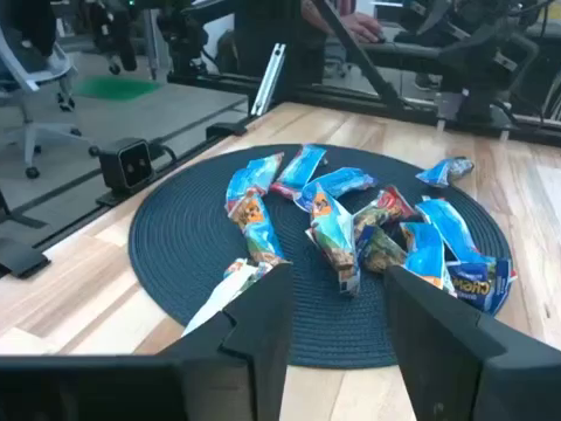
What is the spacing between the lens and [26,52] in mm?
2144

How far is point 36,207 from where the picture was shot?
2001mm

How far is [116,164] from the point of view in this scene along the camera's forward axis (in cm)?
40.0

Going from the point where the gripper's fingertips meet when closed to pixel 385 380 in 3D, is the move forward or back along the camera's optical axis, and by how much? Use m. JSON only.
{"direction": "forward", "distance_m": 0.127}

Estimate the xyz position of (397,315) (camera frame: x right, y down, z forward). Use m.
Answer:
(0.029, 0.026, 0.092)

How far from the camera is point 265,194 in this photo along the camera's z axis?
0.41 m

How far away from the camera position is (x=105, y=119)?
10.175 feet

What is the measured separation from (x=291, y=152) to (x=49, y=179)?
7.181 feet

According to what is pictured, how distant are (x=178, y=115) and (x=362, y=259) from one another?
3203mm

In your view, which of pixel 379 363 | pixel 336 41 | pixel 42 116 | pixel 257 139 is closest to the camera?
pixel 379 363

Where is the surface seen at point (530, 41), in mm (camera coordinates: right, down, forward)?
(313, -212, 454)

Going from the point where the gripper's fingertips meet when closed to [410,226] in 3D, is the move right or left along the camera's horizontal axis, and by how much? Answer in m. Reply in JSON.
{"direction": "right", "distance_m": 0.103}

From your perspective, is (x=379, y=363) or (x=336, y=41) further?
(x=336, y=41)

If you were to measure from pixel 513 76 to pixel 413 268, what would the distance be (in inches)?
14.62

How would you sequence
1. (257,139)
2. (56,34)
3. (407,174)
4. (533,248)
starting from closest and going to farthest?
1. (533,248)
2. (407,174)
3. (257,139)
4. (56,34)

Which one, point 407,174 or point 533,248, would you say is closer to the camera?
point 533,248

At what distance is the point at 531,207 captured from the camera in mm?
432

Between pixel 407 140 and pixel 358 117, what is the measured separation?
12.8 centimetres

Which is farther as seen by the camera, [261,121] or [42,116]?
[42,116]

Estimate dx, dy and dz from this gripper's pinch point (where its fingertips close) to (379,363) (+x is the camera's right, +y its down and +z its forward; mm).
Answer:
(48, 81, 137)

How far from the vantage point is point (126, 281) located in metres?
0.31

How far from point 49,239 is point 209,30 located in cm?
64.7

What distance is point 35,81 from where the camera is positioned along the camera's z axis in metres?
2.16

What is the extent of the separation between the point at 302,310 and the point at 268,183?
0.18m

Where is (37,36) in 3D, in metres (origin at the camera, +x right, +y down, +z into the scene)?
(-1.345, -0.966, 2.189)

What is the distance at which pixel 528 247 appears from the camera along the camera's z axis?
36.2cm

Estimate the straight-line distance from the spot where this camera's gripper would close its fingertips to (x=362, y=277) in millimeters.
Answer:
216
